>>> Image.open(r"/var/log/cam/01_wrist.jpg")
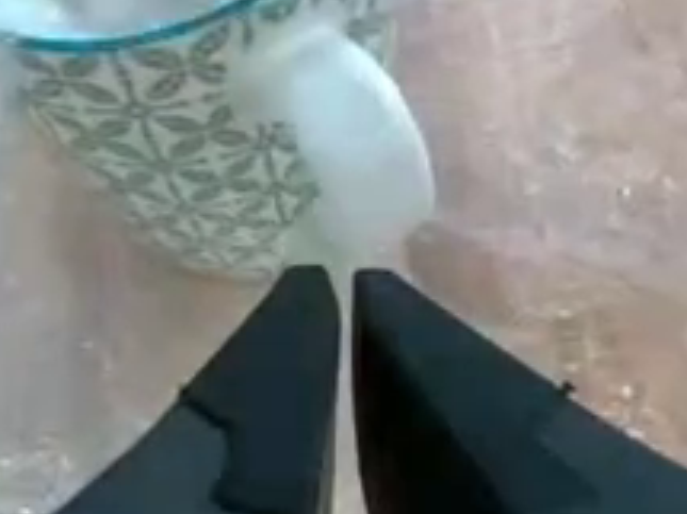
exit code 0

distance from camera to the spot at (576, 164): 0.25 meters
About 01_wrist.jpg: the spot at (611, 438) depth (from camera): 0.07 meters
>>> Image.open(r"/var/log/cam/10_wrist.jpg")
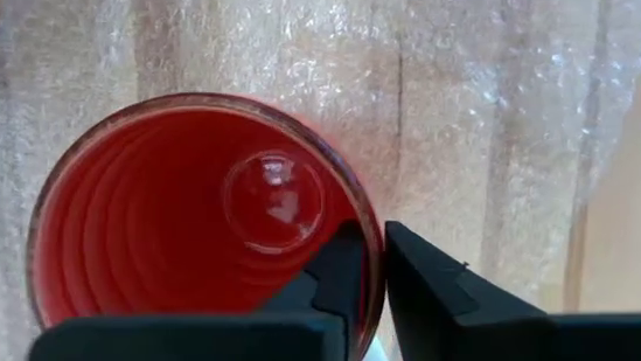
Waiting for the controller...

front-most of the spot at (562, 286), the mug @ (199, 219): The mug @ (199, 219)
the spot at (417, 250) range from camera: 0.08 meters
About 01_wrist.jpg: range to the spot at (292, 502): 0.06 meters
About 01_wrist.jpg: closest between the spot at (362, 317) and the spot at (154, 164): The spot at (362, 317)
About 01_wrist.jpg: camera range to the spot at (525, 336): 0.23 meters
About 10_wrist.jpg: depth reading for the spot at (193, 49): 0.19 meters
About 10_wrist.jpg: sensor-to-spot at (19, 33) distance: 0.19 meters
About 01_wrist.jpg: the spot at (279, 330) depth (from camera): 0.09 meters
